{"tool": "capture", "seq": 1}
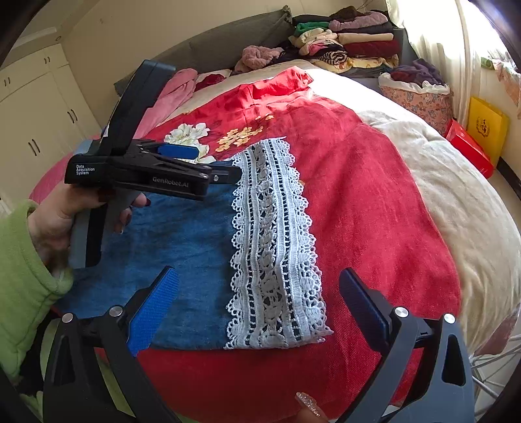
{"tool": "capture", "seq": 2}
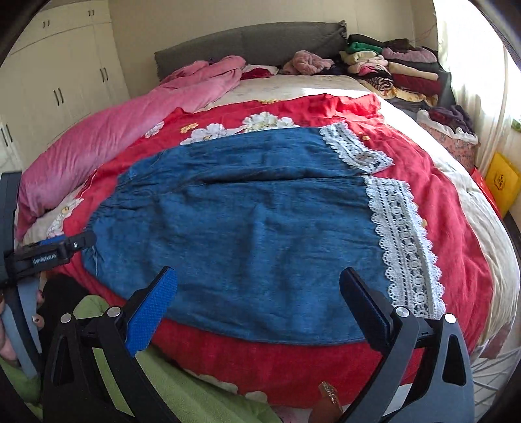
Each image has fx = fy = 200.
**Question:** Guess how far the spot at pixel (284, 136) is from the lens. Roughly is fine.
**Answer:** Approx. 0.39 m.

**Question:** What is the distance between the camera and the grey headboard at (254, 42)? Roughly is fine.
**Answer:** Approx. 1.46 m.

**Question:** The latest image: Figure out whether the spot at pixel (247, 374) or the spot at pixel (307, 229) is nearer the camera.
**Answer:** The spot at pixel (247, 374).

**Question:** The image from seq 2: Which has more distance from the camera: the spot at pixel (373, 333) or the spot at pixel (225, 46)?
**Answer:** The spot at pixel (225, 46).

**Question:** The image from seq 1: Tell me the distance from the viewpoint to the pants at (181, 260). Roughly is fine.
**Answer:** Approx. 0.17 m.

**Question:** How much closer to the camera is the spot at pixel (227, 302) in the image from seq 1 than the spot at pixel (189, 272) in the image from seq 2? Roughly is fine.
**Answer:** 0.07 m.

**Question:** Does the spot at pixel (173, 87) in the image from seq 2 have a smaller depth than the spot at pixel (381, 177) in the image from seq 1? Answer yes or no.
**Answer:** No.

